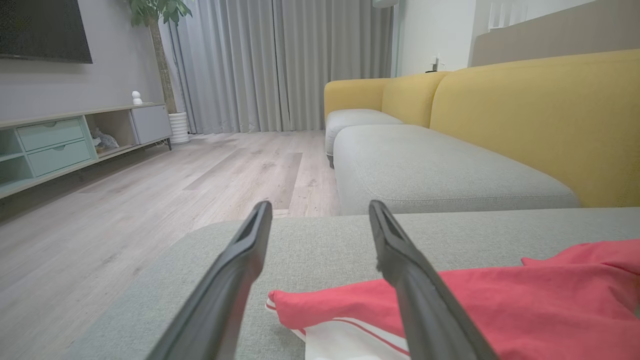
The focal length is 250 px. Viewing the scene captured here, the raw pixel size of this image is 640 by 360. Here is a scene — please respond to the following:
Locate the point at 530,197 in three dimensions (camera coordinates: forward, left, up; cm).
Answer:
(57.8, -51.3, -1.5)

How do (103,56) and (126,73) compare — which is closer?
(103,56)

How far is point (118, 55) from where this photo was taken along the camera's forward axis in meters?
2.346

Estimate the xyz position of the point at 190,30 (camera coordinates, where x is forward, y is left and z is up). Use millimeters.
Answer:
(3170, 1733, 2148)

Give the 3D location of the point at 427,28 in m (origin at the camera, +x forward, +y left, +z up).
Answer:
(2.208, -0.995, 1.507)

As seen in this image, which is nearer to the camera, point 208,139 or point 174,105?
point 174,105

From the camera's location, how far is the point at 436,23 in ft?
6.622

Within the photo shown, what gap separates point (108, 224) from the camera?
3.894 feet

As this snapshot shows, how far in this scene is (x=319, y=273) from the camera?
29.1cm

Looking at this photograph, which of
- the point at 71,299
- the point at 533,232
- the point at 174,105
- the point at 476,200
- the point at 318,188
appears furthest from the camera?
the point at 174,105

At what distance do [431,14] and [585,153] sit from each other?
2105mm

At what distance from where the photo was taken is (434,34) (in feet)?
6.812

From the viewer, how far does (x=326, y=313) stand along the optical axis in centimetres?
19.1

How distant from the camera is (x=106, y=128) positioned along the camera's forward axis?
2.124m

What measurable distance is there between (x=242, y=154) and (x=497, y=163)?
2150 millimetres

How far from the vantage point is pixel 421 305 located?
0.207 ft

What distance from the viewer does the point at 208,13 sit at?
10.211 feet

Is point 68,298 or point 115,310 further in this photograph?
point 68,298

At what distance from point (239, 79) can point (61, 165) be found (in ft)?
7.995

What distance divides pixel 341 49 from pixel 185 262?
3.624 metres

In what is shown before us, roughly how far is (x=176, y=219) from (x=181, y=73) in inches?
119.69

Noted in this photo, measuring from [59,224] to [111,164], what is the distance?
4.192 feet

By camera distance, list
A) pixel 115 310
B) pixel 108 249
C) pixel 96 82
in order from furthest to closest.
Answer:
pixel 96 82, pixel 108 249, pixel 115 310
